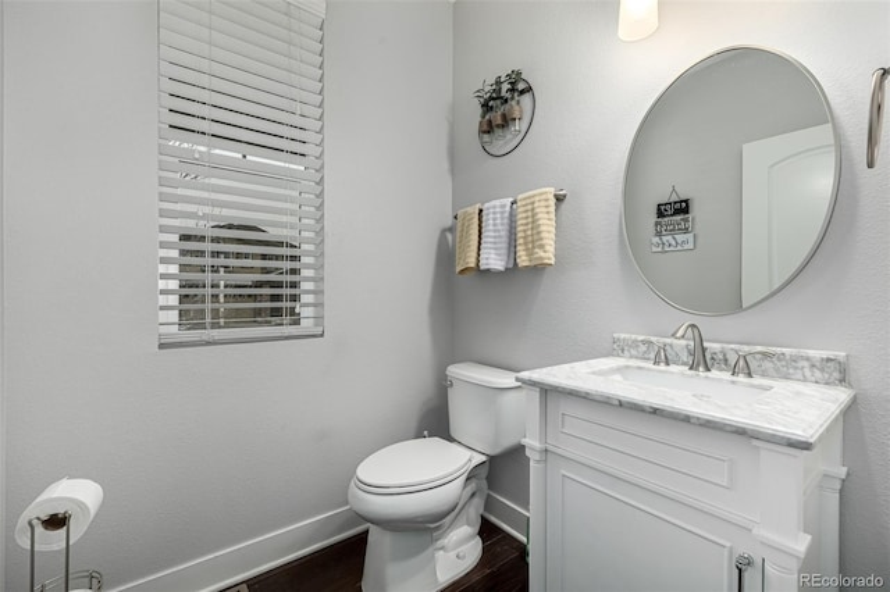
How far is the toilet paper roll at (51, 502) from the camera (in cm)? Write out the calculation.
Edge pixels: (94, 480), (26, 549)
True size: about 23.0 cm
Apparent size = sqrt((94 - 26)^2 + (549 - 480)^2) = 97 px
Focal length: about 400 px
Depth = focal length * true size / apparent size = 400 * 23.0 / 97 = 94.8 cm
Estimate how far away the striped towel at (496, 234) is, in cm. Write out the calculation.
Edge pixels: (498, 199), (495, 271)
True size: about 30.2 cm
Apparent size = sqrt((498 - 495)^2 + (271 - 199)^2) = 72 px
Depth = focal length * true size / apparent size = 400 * 30.2 / 72 = 167.8 cm
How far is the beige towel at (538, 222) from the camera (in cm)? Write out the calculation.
Edge pixels: (535, 189), (535, 267)
True size: about 29.8 cm
Apparent size = 267 - 189 = 78 px
Depth = focal length * true size / apparent size = 400 * 29.8 / 78 = 152.8 cm
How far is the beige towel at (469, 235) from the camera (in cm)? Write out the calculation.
Edge pixels: (467, 206), (466, 273)
True size: about 29.9 cm
Apparent size = sqrt((467 - 466)^2 + (273 - 206)^2) = 67 px
Depth = focal length * true size / apparent size = 400 * 29.9 / 67 = 178.5 cm
